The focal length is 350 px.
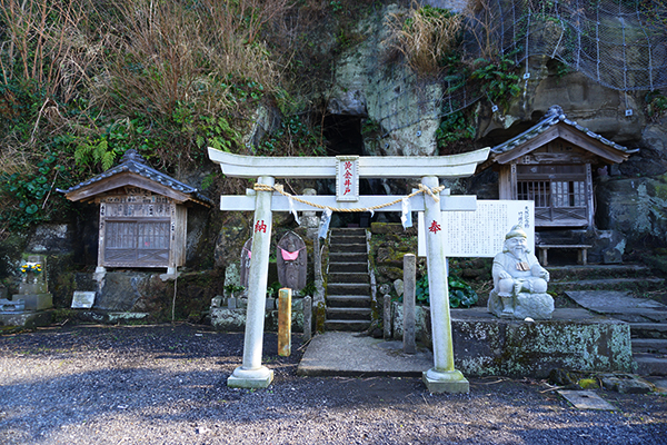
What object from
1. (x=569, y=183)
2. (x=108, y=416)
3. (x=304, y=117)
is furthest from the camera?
(x=304, y=117)

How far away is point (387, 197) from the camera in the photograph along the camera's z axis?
4992 millimetres

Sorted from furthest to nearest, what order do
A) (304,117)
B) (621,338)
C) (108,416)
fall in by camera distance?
(304,117), (621,338), (108,416)

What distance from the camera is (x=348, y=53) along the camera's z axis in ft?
47.6

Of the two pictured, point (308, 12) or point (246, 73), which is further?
point (308, 12)

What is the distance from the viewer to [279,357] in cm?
605

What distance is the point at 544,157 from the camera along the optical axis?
9.70 metres

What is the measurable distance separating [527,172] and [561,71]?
338cm

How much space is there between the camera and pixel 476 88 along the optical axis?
11438mm

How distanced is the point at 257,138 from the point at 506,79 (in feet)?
25.9

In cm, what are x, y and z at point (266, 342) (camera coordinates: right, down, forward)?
(-134, 238, 700)

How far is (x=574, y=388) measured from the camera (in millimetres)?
4594

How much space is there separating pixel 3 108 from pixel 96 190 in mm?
4695

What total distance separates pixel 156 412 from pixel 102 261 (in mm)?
5987

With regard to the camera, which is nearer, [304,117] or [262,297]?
[262,297]

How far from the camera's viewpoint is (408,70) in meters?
12.8

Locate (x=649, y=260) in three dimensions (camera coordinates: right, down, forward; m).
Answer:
(7.75, 0.94, 8.60)

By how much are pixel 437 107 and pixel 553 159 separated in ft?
13.4

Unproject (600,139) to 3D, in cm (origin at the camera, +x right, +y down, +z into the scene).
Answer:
(697, -216, 916)

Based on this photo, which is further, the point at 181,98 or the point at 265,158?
the point at 181,98

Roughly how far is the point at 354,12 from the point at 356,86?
126 inches

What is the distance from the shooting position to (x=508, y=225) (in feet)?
25.2

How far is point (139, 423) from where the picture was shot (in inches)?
145
